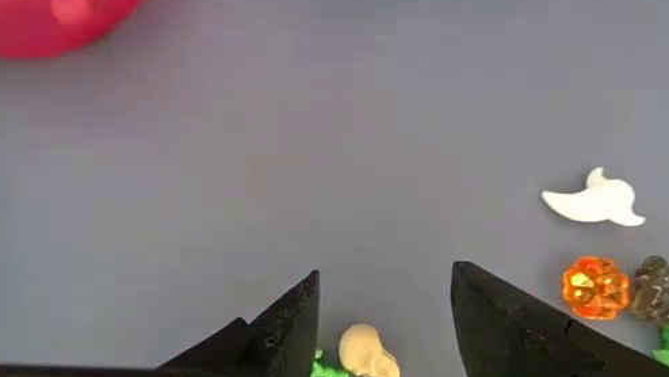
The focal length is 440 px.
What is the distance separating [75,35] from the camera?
0.502ft

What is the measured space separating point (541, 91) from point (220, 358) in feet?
0.559

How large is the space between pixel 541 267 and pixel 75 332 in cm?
17.0

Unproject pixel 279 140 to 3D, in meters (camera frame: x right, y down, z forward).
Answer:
(-0.021, -0.018, 0.165)

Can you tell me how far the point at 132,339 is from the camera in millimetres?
147

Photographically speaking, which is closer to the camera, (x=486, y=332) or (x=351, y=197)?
(x=486, y=332)

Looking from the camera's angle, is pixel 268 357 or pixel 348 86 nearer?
pixel 268 357

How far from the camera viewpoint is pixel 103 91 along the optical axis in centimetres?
16.1

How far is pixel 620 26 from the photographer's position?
0.631 ft

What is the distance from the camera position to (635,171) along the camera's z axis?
0.180 m

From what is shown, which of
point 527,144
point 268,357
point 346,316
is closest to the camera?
point 268,357

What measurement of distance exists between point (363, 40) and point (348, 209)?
0.224 ft

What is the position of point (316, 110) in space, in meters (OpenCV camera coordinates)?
(-0.007, -0.030, 0.169)

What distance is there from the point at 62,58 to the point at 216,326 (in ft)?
0.368

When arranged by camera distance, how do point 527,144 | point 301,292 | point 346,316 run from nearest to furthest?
point 301,292 → point 346,316 → point 527,144

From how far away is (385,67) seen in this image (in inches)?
6.91

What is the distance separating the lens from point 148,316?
0.488 feet

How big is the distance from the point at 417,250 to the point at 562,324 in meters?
0.094

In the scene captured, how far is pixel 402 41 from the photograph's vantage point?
179 millimetres

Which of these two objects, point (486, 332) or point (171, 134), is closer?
point (486, 332)

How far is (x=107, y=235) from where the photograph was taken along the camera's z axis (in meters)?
0.152

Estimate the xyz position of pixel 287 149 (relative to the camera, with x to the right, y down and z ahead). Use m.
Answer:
(-0.017, -0.014, 0.165)
